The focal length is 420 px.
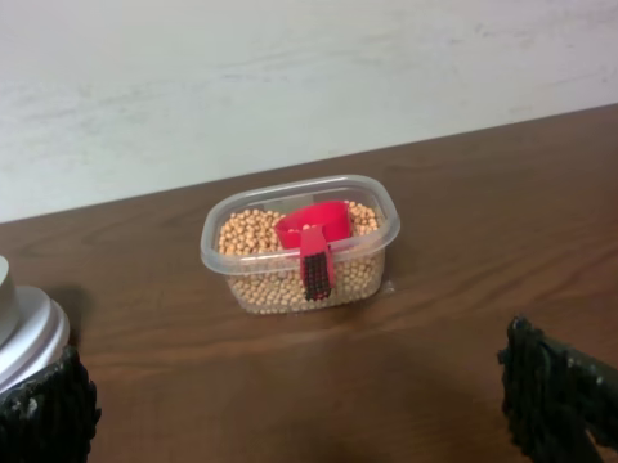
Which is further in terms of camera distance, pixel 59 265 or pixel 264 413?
pixel 59 265

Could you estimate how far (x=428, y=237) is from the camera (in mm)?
422

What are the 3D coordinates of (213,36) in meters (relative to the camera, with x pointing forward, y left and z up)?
(0.515, 0.121, 0.245)

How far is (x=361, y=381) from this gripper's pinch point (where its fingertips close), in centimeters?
21.2

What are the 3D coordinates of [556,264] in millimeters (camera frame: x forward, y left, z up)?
(364, -208, -28)

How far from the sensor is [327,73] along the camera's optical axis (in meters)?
0.558

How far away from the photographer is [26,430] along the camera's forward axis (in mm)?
74

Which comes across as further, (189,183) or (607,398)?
(189,183)

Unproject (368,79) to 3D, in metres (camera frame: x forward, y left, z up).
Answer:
(0.570, -0.080, 0.207)

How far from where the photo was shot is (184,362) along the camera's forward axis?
0.326 metres

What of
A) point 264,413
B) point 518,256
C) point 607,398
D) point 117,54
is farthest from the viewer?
point 117,54

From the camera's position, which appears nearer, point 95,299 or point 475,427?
point 475,427

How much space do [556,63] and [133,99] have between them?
22.91 inches

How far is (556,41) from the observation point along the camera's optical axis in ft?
1.900

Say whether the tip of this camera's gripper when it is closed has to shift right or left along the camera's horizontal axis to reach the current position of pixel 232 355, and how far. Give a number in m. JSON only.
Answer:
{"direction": "left", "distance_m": 0.054}

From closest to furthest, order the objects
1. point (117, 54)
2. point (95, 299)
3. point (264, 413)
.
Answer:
point (264, 413) < point (95, 299) < point (117, 54)

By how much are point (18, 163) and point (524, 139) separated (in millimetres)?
703

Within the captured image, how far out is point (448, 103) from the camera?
23.74 inches

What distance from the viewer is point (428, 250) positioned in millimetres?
404

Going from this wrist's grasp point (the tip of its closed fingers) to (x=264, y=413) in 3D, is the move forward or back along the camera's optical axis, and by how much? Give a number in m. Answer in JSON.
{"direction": "forward", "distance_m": 0.185}

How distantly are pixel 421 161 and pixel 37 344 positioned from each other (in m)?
0.481

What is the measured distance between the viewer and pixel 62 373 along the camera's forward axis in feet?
0.280

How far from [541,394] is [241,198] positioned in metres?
0.336

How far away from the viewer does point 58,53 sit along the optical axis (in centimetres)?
50.0

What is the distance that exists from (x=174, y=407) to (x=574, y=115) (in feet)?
2.149

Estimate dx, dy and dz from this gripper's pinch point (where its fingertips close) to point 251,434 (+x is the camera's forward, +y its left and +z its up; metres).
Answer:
(0.173, 0.031, -0.097)

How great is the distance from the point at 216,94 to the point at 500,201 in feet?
1.223
